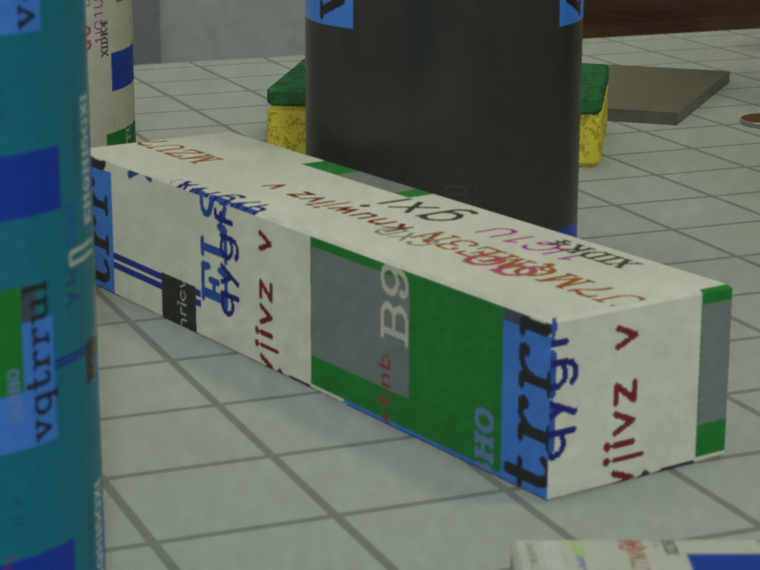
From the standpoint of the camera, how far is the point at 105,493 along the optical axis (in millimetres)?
380

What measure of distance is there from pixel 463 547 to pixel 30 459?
0.099m

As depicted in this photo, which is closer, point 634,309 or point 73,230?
point 73,230

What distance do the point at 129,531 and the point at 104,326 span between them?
13.3 centimetres

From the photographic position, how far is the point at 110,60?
21.90 inches

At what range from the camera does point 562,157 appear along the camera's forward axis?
52.6 centimetres

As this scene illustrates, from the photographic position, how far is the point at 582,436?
0.377 m

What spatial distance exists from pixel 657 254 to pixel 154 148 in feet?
0.471

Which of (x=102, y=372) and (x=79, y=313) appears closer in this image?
(x=79, y=313)

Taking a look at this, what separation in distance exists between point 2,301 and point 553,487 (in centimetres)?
13.6

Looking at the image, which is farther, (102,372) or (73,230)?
(102,372)

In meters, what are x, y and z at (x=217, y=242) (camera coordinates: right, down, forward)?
(-0.038, -0.010, 0.467)

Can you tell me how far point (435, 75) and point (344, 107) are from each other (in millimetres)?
27

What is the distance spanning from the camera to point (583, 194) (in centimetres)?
63.5

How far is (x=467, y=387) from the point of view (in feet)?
1.286

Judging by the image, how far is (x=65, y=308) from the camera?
285 millimetres

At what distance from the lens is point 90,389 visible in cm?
29.5

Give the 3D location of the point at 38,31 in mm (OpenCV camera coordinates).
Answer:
(-46, -34, 271)

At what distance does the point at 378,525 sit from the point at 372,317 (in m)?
0.063

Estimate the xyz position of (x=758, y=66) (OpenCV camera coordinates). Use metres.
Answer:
(0.168, -0.097, 0.889)

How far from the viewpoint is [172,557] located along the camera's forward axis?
1.149 feet

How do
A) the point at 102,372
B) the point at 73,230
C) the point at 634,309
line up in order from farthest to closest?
the point at 102,372 > the point at 634,309 > the point at 73,230

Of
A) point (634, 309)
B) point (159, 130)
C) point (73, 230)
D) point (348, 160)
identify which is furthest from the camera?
point (159, 130)
